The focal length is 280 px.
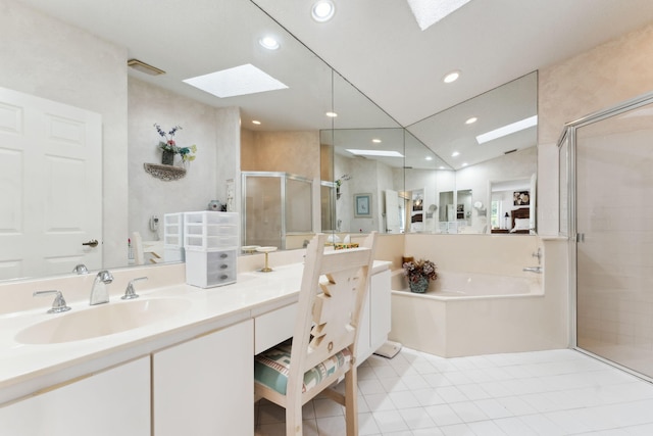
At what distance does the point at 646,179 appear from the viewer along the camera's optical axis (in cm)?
204

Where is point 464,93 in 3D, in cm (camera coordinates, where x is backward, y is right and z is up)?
(-292, 143, 129)

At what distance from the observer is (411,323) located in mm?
2443

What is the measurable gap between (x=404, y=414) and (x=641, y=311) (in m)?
1.95

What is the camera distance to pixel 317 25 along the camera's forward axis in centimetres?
187

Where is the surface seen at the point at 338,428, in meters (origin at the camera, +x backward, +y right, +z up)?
(-1.47, 0.06, -1.10)

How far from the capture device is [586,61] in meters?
2.45

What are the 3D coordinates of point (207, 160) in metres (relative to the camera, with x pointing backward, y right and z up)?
(-1.56, -0.66, 0.32)

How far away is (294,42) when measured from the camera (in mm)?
2000

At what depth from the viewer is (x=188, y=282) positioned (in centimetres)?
139

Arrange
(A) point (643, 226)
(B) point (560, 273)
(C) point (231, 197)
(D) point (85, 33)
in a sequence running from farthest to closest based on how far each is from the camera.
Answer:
(B) point (560, 273)
(A) point (643, 226)
(C) point (231, 197)
(D) point (85, 33)

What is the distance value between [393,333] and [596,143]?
7.63 ft

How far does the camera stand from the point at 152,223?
52.3 inches

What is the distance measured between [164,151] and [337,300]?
1089 mm

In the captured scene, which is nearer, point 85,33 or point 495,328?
point 85,33

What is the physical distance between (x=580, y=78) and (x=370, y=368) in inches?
120

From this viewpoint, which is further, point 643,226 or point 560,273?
point 560,273

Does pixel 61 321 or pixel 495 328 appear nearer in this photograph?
pixel 61 321

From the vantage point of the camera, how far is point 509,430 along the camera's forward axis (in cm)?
146

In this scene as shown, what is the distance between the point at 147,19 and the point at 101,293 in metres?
1.22

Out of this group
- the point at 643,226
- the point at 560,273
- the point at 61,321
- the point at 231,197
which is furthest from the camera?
the point at 560,273

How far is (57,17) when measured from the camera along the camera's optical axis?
1054 mm

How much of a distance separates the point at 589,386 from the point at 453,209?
189 centimetres
